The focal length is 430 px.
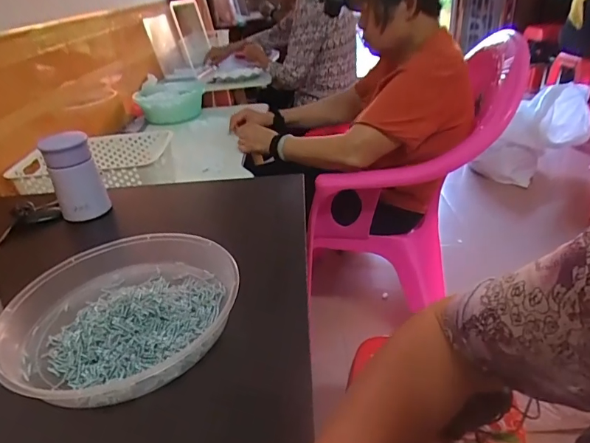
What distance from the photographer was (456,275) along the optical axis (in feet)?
6.390

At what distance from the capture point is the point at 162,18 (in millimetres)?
1941

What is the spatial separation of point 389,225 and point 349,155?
405 millimetres

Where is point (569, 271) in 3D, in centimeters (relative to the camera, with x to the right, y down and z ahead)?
(15.8, 2.9, 24.8)

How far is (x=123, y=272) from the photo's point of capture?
535 millimetres

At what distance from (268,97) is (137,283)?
1.949m

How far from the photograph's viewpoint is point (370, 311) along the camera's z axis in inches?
55.41

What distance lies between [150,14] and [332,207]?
4.722 ft

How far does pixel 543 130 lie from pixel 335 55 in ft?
4.065

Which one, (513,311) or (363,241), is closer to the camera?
(513,311)

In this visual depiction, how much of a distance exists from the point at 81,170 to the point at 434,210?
33.16 inches

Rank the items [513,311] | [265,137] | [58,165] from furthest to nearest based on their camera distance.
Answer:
[265,137]
[58,165]
[513,311]

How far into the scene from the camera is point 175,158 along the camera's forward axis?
1.072 metres

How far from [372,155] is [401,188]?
0.111 meters

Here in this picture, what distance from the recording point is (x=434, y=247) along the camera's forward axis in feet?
3.997

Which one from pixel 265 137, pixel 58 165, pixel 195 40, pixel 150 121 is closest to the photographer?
pixel 58 165

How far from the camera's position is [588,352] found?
234 millimetres

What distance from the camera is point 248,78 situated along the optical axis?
182.2 cm

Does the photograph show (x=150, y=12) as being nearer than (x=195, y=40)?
Yes

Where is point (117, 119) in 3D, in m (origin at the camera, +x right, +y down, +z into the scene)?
(-0.655, -0.375, 1.584)

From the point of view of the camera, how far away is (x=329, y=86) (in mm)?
1901

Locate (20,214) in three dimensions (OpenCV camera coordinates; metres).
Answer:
(-0.446, -0.011, 0.695)

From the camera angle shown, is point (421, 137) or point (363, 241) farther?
point (363, 241)
